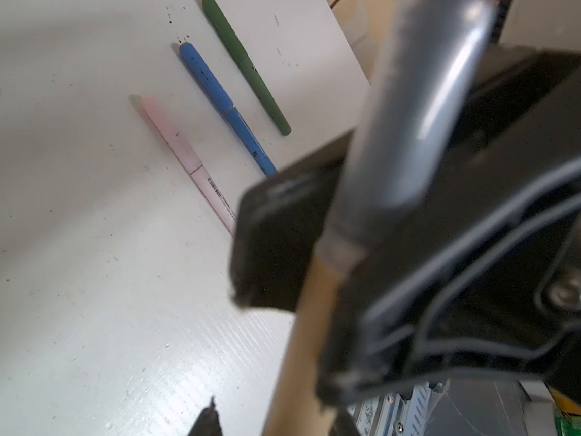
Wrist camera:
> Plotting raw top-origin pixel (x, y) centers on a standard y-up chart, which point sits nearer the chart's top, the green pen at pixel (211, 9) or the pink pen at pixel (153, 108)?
the pink pen
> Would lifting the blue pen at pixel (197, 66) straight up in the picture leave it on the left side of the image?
yes
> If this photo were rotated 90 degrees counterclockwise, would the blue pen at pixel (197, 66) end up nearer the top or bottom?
bottom
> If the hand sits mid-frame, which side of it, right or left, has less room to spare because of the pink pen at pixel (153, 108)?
left
